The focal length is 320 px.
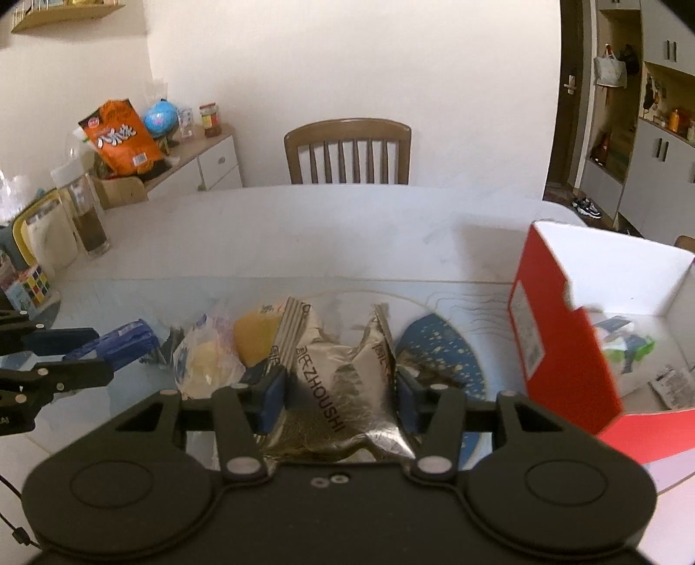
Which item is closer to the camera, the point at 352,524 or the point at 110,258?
the point at 352,524

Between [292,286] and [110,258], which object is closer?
[292,286]

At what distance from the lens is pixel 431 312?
341 mm

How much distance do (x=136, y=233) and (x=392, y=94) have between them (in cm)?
96.2

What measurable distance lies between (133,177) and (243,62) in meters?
0.67

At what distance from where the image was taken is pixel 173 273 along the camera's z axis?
430mm

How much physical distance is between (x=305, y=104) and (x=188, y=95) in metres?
0.51

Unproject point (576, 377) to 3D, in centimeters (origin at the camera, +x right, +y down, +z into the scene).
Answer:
(15.9, 5.5, 17.1)

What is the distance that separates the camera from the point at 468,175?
3.822ft

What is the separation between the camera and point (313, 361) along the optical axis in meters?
0.12

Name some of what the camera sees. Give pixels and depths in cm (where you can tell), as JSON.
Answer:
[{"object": "glass jar", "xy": [87, 213]}, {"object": "wooden chair", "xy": [347, 132], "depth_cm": 105.3}, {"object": "silver foil packet", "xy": [343, 391], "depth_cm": 11.8}, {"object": "side cabinet", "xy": [208, 161], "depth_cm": 99.3}, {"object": "blue mat", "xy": [438, 347], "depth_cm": 30.3}, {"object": "yellow duck-shaped toy", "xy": [256, 339], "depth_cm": 27.5}]

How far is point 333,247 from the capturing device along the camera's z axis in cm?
44.9

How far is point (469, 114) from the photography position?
1002mm

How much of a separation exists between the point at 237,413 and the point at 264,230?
45.8 cm

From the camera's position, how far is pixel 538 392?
22.9 cm

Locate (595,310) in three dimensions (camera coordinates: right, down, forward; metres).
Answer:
(0.314, 0.019, 0.308)

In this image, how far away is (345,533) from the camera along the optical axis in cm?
4.0

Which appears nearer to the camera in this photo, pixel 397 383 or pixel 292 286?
pixel 397 383
